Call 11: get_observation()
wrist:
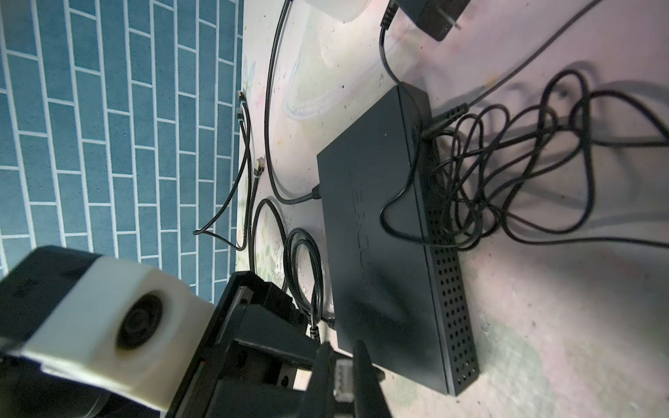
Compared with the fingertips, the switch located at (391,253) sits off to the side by 3.3 cm right.
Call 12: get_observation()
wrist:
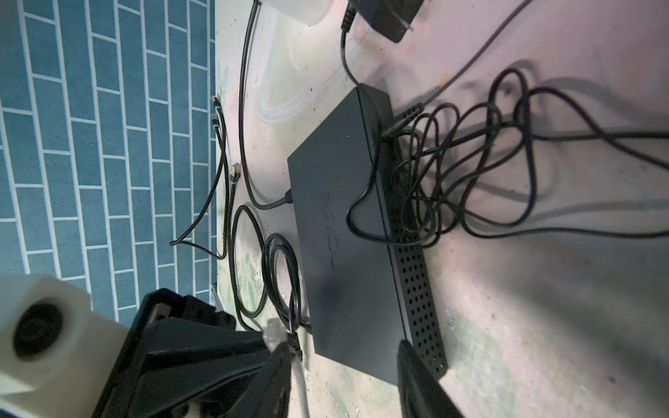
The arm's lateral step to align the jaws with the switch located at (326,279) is 0.8 cm left.
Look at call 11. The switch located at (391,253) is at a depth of 14.4 cm.
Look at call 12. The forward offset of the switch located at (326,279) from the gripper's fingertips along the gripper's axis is 7.5 cm.
